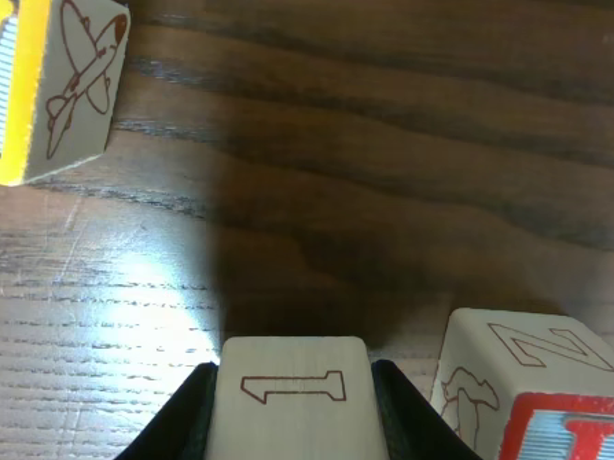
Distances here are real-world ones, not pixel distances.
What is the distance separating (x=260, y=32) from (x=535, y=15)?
5.3 cm

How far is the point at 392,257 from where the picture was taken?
10.0 centimetres

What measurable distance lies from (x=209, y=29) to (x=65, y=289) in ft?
0.212

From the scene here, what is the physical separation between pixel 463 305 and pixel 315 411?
48mm

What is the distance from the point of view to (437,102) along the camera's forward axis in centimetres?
9.1

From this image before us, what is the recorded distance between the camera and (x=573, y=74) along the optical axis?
90mm

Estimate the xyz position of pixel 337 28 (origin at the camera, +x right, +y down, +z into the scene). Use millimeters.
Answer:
(6, -39, 86)

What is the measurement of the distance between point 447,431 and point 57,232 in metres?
0.086

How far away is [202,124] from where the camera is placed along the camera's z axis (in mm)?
90

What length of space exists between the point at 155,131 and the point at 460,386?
3.24 inches

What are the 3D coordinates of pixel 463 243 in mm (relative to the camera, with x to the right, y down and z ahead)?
(35, 3, 100)

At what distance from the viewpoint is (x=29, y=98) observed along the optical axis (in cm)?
5.9

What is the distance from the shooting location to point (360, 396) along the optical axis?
0.255 ft

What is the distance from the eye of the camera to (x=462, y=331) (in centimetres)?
9.7

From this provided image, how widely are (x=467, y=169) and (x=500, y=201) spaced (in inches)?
0.41

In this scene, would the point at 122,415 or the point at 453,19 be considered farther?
the point at 122,415

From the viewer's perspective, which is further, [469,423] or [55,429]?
[55,429]

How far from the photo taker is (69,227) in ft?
0.310

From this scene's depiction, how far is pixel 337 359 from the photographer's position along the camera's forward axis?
0.085m

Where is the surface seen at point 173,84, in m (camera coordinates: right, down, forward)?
(-0.026, -0.029, 0.087)
